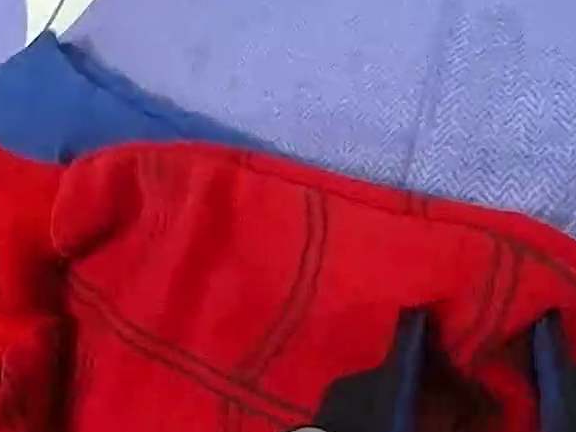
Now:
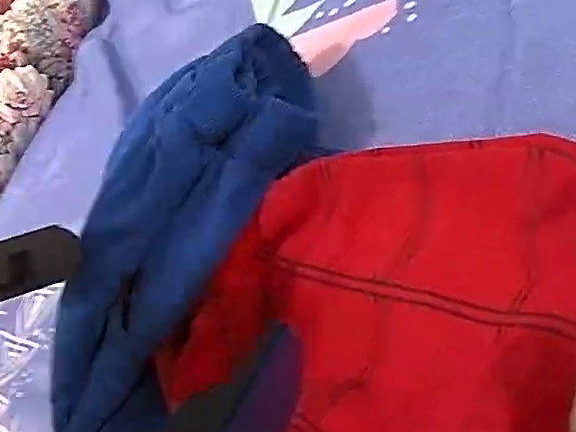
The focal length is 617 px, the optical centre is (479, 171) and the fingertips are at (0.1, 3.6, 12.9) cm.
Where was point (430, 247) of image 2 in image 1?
[311, 337]
